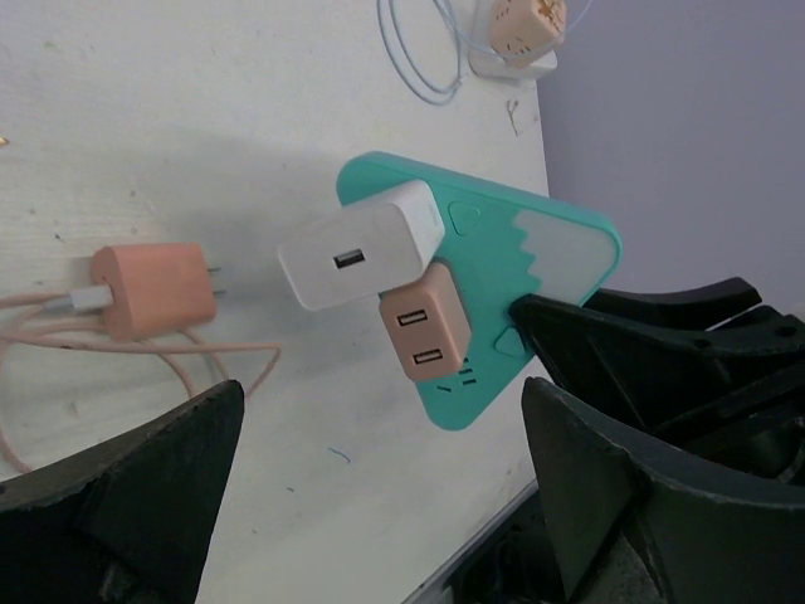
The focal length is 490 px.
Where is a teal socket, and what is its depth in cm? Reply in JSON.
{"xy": [554, 252], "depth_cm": 21.6}
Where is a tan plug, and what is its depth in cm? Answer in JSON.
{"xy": [425, 325], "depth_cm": 19.2}
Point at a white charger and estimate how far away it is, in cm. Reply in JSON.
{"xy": [359, 246], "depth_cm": 17.5}
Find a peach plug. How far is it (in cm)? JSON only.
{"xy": [145, 292], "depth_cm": 21.6}
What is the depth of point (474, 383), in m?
0.248
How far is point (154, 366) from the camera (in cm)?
24.5
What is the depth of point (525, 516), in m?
0.521
